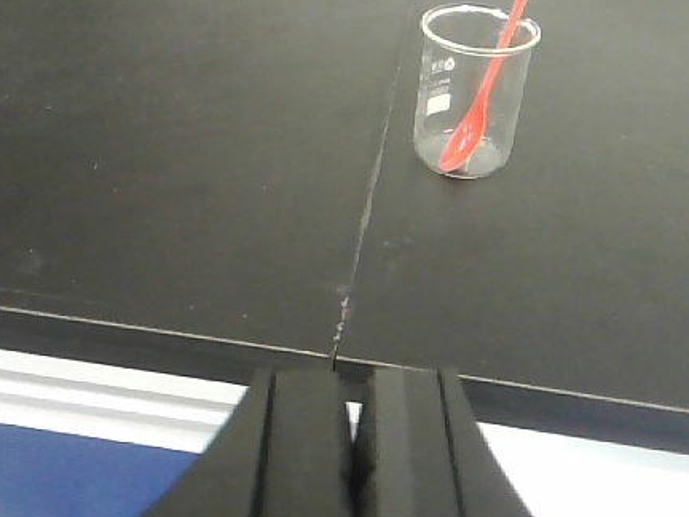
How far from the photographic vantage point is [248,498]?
0.083 m

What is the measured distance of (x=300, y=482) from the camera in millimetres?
87

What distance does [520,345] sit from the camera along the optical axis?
12.32 inches

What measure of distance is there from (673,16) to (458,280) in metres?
0.373

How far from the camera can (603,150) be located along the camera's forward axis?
433mm

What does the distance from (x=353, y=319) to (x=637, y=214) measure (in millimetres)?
163

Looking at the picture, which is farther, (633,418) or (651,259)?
(651,259)

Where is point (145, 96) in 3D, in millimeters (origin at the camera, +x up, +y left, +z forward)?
(93, 114, 452)

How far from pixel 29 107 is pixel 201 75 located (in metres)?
0.100

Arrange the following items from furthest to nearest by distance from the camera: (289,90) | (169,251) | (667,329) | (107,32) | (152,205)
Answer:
1. (107,32)
2. (289,90)
3. (152,205)
4. (169,251)
5. (667,329)

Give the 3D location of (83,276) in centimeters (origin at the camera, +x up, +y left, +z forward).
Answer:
(-0.8, 10.9, 33.3)

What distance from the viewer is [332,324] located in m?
0.317

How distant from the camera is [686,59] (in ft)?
1.744

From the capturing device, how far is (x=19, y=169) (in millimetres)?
390

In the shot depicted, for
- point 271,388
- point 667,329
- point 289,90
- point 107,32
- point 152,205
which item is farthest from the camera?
point 107,32

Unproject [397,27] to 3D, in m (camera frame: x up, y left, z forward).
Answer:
(0.163, -0.038, 0.549)

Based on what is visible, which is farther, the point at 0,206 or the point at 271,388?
the point at 0,206

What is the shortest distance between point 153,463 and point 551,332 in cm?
19.5

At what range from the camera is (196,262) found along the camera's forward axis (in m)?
0.342

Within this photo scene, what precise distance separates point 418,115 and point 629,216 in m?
0.116

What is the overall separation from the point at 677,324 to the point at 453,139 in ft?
0.446

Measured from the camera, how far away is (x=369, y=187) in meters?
0.394

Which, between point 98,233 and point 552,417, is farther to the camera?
point 98,233
